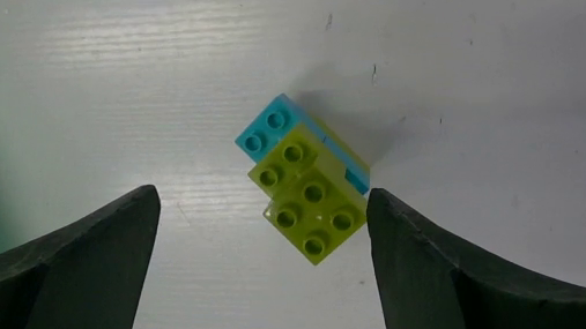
The direction from the two-stud blue brick seen at (282,114) to the small yellow-green studded plastic brick seen at (318,211) in the image: down or up?
Answer: Down.
Is the small yellow-green studded plastic brick seen at (318,211) too wide for fingers limited to a 80mm opening?
Answer: No.
